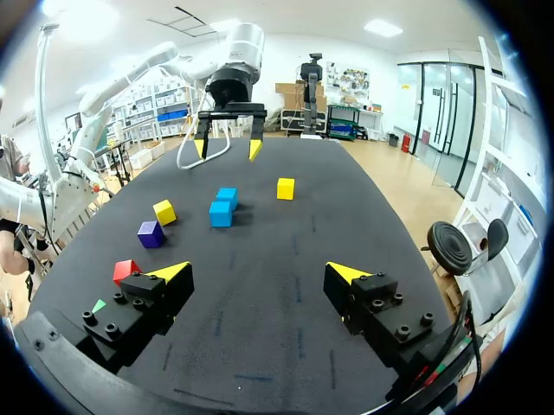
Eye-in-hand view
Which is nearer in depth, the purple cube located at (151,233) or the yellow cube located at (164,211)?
purple cube

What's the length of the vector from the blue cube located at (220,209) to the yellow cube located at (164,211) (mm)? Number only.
101

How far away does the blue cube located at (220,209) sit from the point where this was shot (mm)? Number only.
274

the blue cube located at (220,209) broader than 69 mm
No

